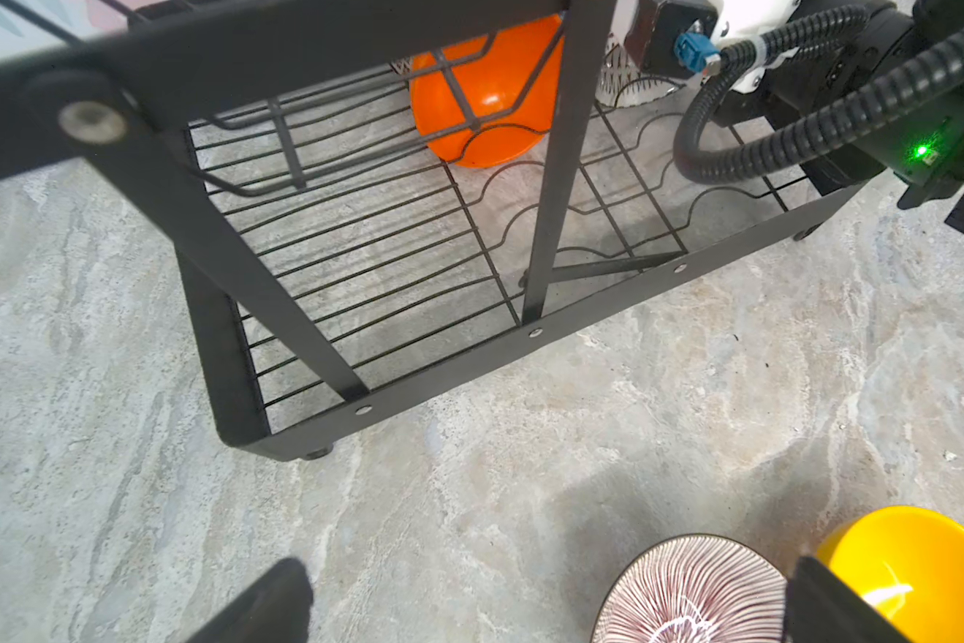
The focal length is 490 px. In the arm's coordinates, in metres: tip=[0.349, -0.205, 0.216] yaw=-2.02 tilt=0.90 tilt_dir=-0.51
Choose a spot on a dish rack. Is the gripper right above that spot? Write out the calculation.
Dish rack: pixel (381, 270)
Where the gripper would land: (514, 559)
Offset right in the image ≈ -0.094 m
Offset up in the image ≈ 0.165 m
Image right, in the arm's axes = (cos(yaw), sin(yaw)) = (cos(-2.02), sin(-2.02)) = (-0.434, -0.901)
Image up, in the arm's axes = (-sin(yaw), cos(yaw)) = (0.901, -0.434)
Move = offset right × image right + offset up × image up = -0.094 × (-0.434, -0.901) + 0.165 × (0.901, -0.434) = (0.189, 0.013) m
Target = tip + move = (0.349, -0.205) + (0.189, 0.013) = (0.538, -0.192) m
Length of the move = √(0.189² + 0.013²) = 0.189 m
Lined up (within 0.02 m)? 0.189 ≥ 0.02, so no
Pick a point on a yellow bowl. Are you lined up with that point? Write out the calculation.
Yellow bowl: pixel (908, 557)
Where the gripper would land: (514, 559)
Offset right in the image ≈ 0.214 m
Offset up in the image ≈ 0.000 m
Image right, in the arm's axes = (cos(yaw), sin(yaw)) = (cos(-2.02), sin(-2.02)) = (-0.434, -0.901)
Image up, in the arm's axes = (-sin(yaw), cos(yaw)) = (0.901, -0.434)
Move = offset right × image right + offset up × image up = 0.214 × (-0.434, -0.901) + 0.000 × (0.901, -0.434) = (-0.093, -0.193) m
Target = tip + move = (0.349, -0.205) + (-0.093, -0.193) = (0.256, -0.398) m
Length of the move = √((-0.093)² + (-0.193)²) = 0.214 m
Lined up (within 0.02 m)? 0.214 ≥ 0.02, so no
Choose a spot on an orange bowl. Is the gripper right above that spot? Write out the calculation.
Orange bowl: pixel (479, 154)
Where the gripper would land: (514, 559)
Offset right in the image ≈ -0.031 m
Offset up in the image ≈ 0.247 m
Image right, in the arm's axes = (cos(yaw), sin(yaw)) = (cos(-2.02), sin(-2.02)) = (-0.434, -0.901)
Image up, in the arm's axes = (-sin(yaw), cos(yaw)) = (0.901, -0.434)
Move = offset right × image right + offset up × image up = -0.031 × (-0.434, -0.901) + 0.247 × (0.901, -0.434) = (0.236, -0.079) m
Target = tip + move = (0.349, -0.205) + (0.236, -0.079) = (0.585, -0.284) m
Length of the move = √(0.236² + (-0.079)²) = 0.249 m
Lined up (within 0.02 m)? 0.249 ≥ 0.02, so no
